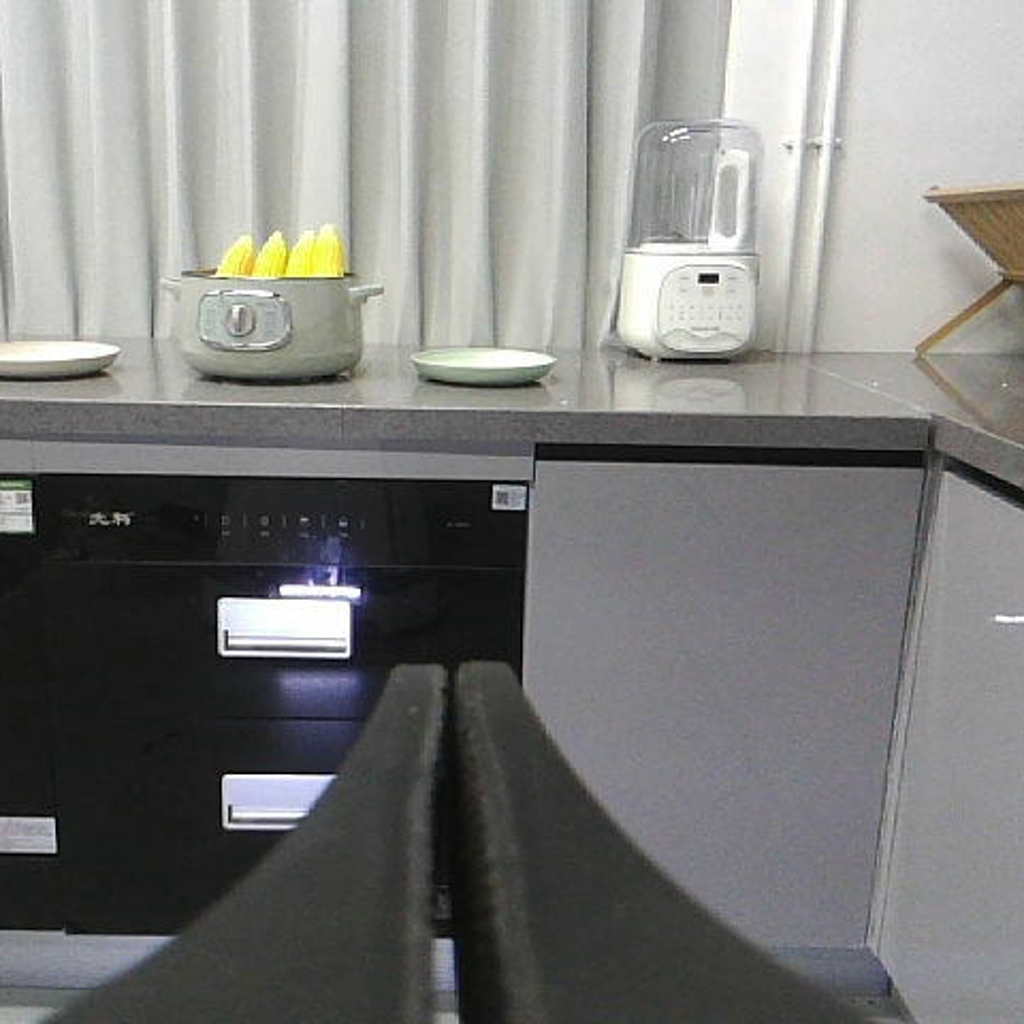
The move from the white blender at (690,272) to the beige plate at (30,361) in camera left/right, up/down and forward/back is 35.1 inches left, 6.6 inches down and 10.8 inches back.
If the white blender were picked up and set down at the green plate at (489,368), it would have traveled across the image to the left.
